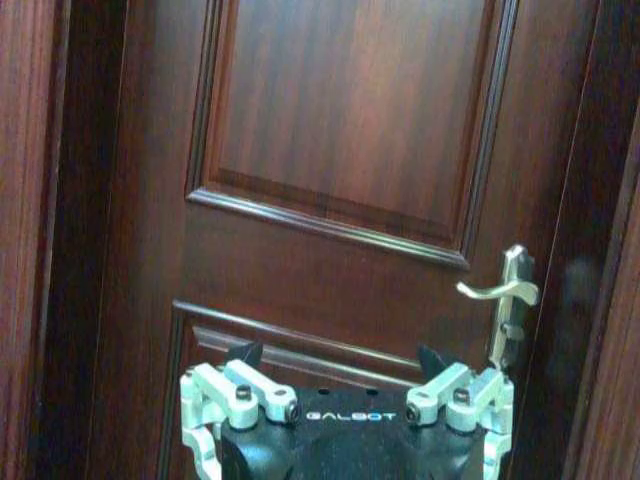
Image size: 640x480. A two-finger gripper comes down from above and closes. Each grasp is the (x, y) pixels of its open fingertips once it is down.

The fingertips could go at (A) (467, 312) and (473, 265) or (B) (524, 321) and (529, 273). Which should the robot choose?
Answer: A

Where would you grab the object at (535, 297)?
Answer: [[485, 301], [488, 272]]

